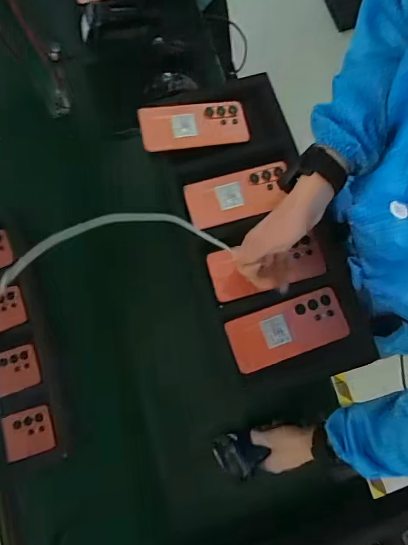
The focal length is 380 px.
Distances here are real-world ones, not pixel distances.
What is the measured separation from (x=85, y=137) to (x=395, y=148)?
27.11 inches

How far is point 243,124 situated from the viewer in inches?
23.71

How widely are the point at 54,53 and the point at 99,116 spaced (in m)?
0.148

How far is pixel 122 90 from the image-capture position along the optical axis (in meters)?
0.882

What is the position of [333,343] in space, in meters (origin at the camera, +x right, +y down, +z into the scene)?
(0.184, 0.101, 0.538)

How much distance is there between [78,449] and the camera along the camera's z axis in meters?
0.652

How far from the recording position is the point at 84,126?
85.7cm

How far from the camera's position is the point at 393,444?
1.404 ft

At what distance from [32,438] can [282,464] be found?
43.1 centimetres

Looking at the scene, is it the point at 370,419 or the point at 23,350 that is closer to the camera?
the point at 370,419

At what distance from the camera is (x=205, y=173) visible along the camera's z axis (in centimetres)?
59.5

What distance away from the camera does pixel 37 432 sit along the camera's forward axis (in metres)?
0.669

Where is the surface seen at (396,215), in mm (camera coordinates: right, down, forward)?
(186, -55, 365)

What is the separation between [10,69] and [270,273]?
664 millimetres

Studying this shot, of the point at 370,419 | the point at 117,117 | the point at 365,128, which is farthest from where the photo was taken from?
the point at 117,117

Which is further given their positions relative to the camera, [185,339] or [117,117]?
[117,117]

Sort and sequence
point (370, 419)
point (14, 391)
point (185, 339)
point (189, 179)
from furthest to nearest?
1. point (14, 391)
2. point (189, 179)
3. point (185, 339)
4. point (370, 419)

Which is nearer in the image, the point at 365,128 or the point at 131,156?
the point at 365,128

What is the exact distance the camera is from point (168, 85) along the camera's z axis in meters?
0.786

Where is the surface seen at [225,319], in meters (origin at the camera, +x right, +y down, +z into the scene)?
(0.031, 0.068, 0.546)

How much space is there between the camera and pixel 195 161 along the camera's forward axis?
1.941 ft

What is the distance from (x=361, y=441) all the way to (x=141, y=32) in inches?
35.27

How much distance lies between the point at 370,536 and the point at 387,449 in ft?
0.701
